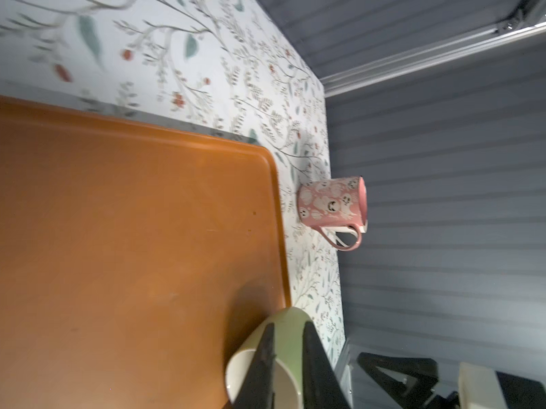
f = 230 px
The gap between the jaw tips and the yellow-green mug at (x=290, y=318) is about 0.185 m.
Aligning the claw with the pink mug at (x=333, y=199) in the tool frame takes 0.078 m to the right and 0.087 m down.
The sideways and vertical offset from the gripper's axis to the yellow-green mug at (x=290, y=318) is 0.002 m to the right and 0.142 m down.
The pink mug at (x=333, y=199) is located 0.323 m from the end effector's fingertips.
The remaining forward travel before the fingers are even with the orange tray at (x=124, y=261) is 0.064 m.
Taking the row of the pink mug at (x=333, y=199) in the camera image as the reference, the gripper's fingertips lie below it.
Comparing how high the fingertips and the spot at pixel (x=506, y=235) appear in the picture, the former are lower.
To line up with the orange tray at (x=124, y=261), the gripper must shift left.
